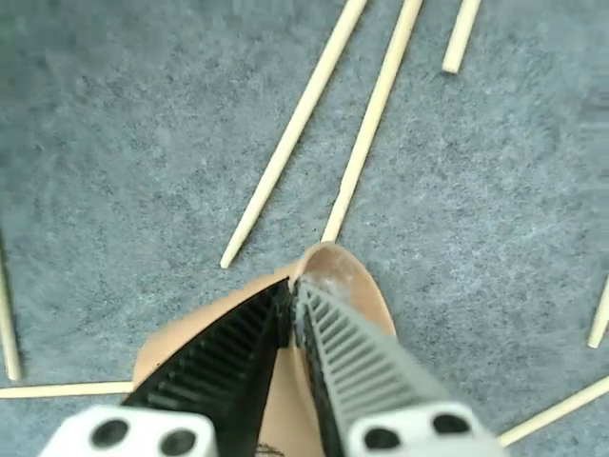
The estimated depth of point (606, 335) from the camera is 19.7 cm.
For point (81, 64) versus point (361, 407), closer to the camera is point (361, 407).
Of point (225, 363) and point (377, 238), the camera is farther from point (377, 238).
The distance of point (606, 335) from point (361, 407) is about 17.1 cm.
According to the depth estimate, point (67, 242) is 18.5 cm from the camera.
